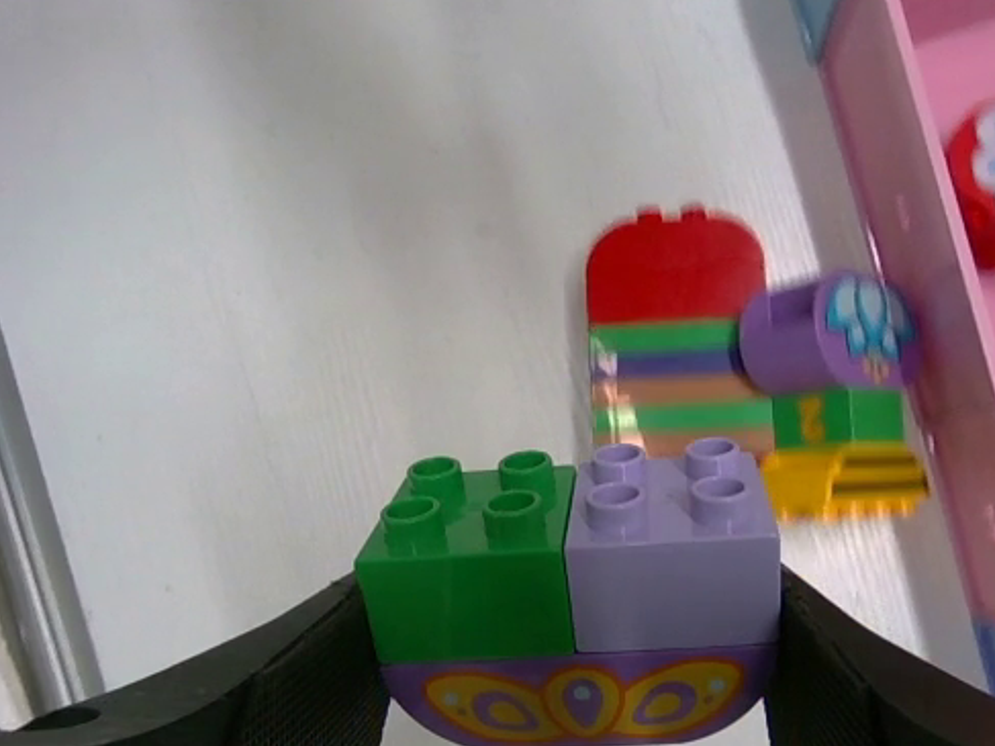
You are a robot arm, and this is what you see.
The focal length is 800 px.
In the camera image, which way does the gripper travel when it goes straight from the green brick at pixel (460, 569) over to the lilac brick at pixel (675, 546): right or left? right
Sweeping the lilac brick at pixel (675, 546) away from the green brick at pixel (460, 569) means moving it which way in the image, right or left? right
